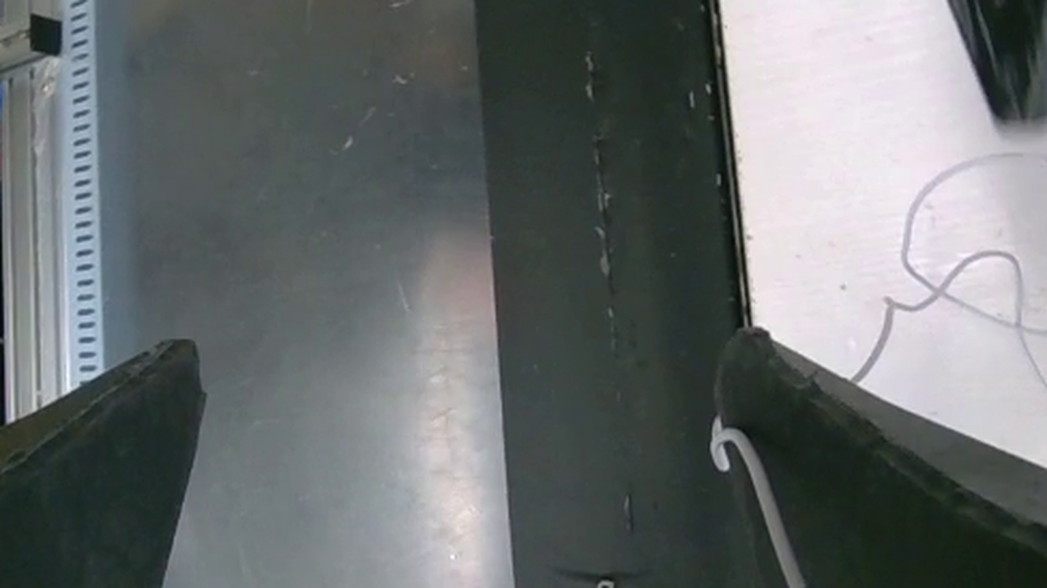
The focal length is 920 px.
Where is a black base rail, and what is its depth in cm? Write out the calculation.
Pixel: (608, 149)
Opposite edges: (492, 254), (740, 231)
Size in the image = √((740 − 492)² + (254 − 231)²) = 249 px
True size ≈ 13.3 cm
Distance = focal length × true size ÷ size in the image = 920 × 13.3 ÷ 249 = 49.1 cm
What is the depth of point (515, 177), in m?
0.500
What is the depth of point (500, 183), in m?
0.505
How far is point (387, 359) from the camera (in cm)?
54.0
